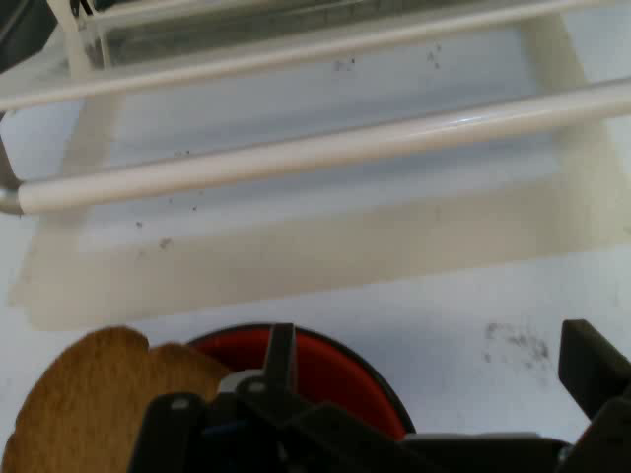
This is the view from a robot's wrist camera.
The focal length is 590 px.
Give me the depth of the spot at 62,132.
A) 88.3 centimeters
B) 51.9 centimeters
B
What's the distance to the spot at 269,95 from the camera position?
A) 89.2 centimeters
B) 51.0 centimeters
B
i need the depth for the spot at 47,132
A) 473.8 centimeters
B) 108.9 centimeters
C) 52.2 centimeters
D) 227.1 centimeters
C
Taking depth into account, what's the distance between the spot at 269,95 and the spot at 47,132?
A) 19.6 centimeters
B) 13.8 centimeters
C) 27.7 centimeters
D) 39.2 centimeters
A
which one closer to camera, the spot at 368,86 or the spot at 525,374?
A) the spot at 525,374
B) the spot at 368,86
A
